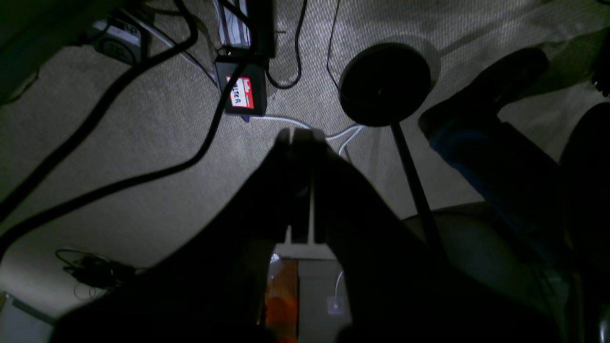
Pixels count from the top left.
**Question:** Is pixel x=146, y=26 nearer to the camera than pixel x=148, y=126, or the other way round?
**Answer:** pixel x=146, y=26

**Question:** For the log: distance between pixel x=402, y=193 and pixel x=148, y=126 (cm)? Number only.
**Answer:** 90.5

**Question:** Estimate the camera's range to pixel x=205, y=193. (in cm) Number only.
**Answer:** 100.8

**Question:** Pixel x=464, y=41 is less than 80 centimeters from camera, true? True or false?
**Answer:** True

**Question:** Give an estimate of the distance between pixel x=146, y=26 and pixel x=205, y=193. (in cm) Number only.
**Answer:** 60.9

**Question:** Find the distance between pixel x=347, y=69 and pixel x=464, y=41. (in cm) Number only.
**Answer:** 26.5

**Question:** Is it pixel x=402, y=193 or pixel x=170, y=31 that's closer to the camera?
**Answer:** pixel x=170, y=31

